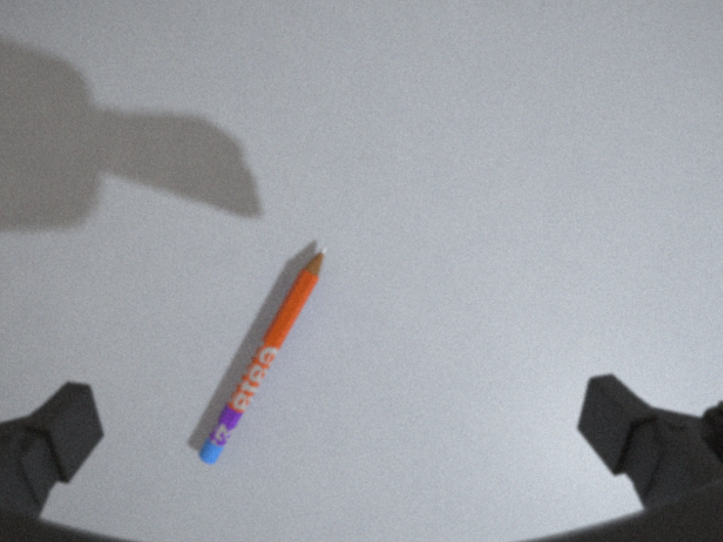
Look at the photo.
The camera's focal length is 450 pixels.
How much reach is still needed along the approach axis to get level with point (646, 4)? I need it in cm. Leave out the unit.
14.4
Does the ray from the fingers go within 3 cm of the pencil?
No
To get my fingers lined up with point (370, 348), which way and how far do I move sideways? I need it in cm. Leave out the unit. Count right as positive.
1.3
